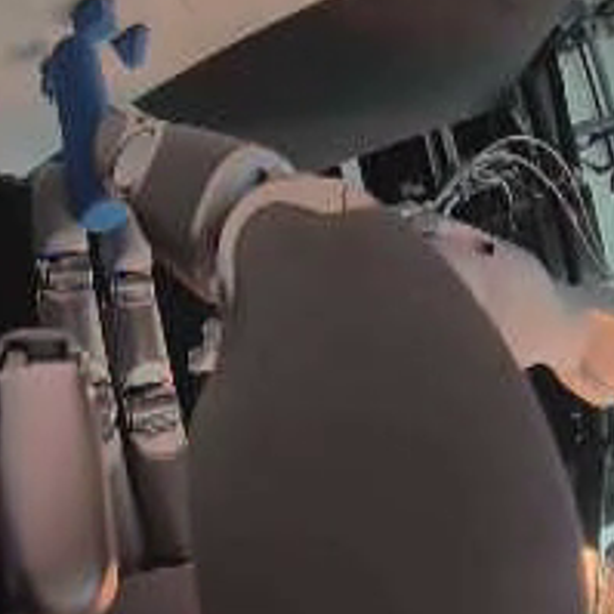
Question: Is the spot at pixel [211, 23] or the spot at pixel [202, 100] the nearer one?
Answer: The spot at pixel [211, 23].

Question: The spot at pixel [174, 106] further away than the spot at pixel [556, 118]?
Answer: Nope

Question: depth from camera for the spot at pixel [186, 63]
Answer: It's 286 mm away.

